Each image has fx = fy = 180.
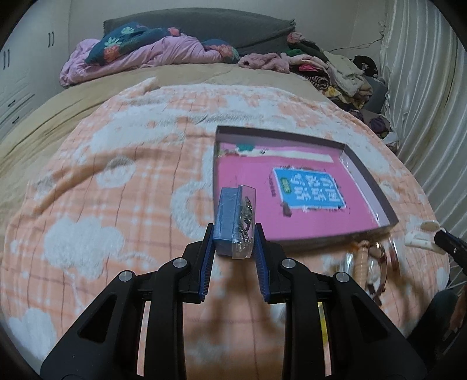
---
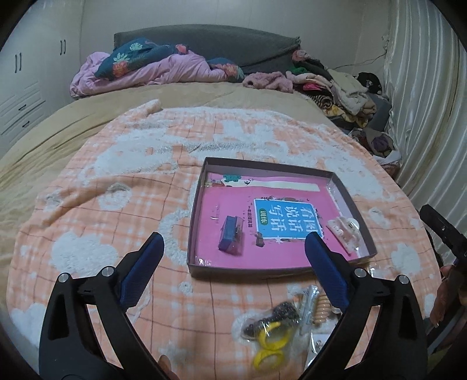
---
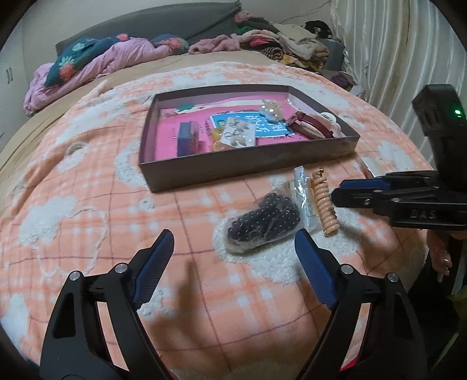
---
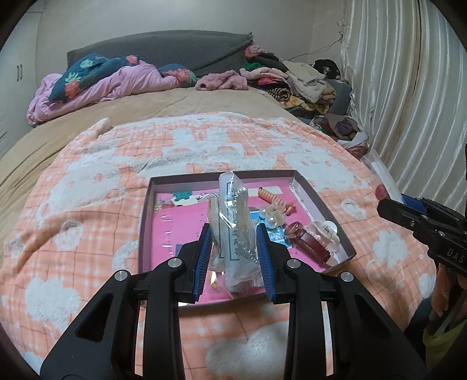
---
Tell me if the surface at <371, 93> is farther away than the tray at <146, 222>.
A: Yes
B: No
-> A
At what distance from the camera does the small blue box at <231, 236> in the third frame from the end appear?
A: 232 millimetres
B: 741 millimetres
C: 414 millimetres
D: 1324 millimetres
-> A
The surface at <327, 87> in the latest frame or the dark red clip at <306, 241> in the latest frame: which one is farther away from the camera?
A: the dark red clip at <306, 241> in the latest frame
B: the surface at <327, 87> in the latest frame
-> B
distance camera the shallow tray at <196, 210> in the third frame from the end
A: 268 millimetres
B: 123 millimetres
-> A
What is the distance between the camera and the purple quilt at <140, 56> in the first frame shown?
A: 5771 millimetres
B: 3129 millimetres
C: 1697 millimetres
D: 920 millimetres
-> D
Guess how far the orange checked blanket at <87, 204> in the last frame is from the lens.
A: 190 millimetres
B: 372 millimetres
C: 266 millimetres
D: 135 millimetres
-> C
